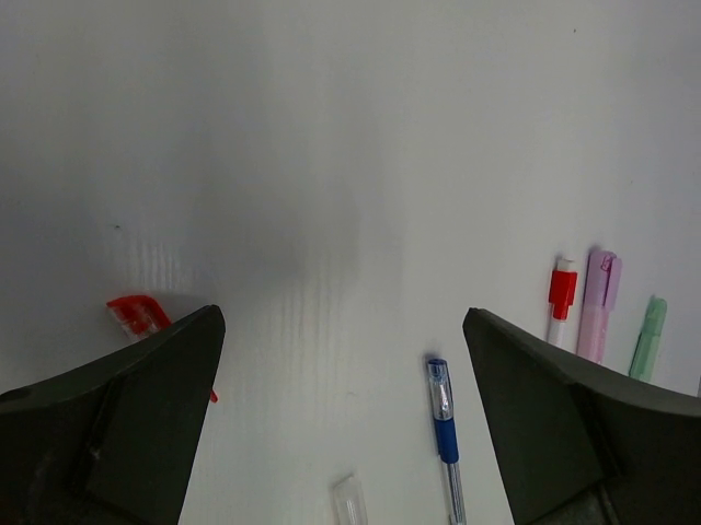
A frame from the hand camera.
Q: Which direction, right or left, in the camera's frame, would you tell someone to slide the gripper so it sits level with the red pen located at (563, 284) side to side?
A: right
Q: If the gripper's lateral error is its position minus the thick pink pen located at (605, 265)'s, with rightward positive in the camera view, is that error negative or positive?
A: negative
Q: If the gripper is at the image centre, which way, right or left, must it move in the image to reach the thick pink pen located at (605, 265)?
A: right
